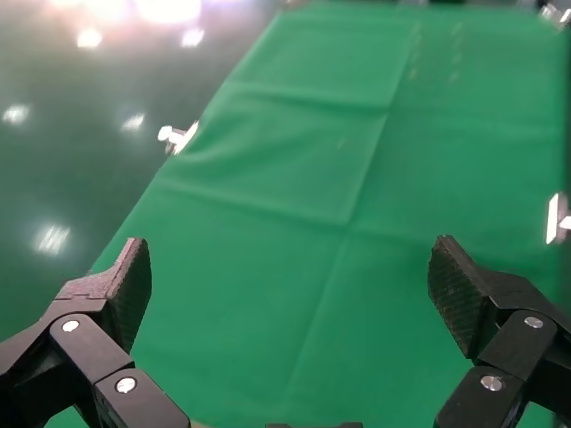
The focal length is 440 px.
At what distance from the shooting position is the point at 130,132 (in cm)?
74.2

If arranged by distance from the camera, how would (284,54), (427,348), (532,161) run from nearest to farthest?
(427,348) → (532,161) → (284,54)

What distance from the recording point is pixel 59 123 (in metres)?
0.76

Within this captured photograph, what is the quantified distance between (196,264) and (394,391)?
0.948ft

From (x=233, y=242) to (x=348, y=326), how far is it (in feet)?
0.63

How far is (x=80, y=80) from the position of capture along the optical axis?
837mm

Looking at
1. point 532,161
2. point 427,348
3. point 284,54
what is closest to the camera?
point 427,348

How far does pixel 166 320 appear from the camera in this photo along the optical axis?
1.732 feet

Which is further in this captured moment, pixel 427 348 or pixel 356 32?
pixel 356 32

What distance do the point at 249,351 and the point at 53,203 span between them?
0.39m

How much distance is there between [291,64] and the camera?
85.8cm

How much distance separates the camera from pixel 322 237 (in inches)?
23.75

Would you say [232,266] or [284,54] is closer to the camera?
[232,266]

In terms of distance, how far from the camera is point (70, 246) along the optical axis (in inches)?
23.60

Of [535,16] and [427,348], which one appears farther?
[535,16]

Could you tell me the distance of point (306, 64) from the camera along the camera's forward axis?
856 mm

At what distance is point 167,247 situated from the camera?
597mm

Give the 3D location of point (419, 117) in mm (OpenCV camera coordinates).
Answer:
(222, -161, 745)

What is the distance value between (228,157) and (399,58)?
402 millimetres

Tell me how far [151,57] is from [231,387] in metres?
0.69

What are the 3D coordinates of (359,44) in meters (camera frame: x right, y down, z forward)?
(0.146, -0.338, 0.889)

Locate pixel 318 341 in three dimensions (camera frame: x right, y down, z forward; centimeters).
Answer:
(3.8, 15.1, 51.1)

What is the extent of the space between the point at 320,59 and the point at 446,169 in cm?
35.0
